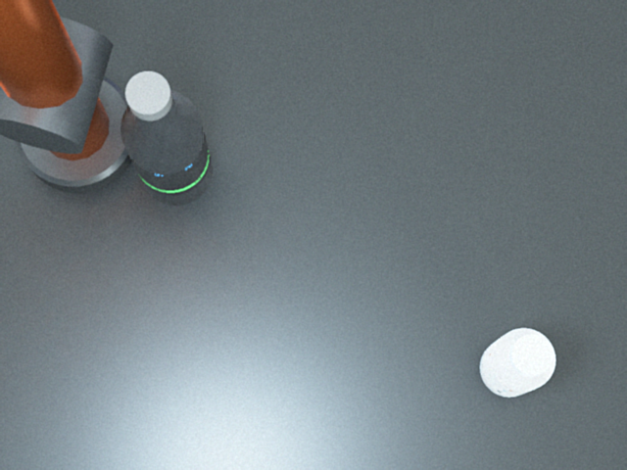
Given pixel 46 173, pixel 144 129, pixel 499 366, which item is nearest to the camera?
pixel 144 129

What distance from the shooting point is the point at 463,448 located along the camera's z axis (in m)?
1.115

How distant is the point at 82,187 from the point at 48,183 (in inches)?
1.22

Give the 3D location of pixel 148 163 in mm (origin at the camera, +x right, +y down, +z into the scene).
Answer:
(-121, -53, 1010)

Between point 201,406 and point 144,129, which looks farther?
point 201,406

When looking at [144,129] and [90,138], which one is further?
[90,138]

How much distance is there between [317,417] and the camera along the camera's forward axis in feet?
3.669

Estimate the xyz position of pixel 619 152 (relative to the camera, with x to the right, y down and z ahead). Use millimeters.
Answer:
(259, -70, 1162)

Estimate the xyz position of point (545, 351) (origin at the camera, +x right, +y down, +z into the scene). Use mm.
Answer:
(171, 86, 1016)

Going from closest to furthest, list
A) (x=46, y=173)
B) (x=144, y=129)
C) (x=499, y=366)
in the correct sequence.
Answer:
(x=144, y=129) < (x=499, y=366) < (x=46, y=173)

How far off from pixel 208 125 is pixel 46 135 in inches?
8.11

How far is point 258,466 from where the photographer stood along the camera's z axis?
1111 millimetres

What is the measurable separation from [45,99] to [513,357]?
386mm

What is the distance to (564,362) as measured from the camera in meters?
1.129

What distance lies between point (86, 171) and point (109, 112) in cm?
5.3

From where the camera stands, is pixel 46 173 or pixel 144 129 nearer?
pixel 144 129

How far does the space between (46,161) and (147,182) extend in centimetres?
9.3

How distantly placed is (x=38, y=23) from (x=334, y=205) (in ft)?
1.259

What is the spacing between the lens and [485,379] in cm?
111.3

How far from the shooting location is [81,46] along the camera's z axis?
0.981 metres

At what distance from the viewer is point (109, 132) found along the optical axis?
1.123 m

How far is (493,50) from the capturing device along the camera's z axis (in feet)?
3.861

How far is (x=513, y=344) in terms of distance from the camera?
1.025 meters
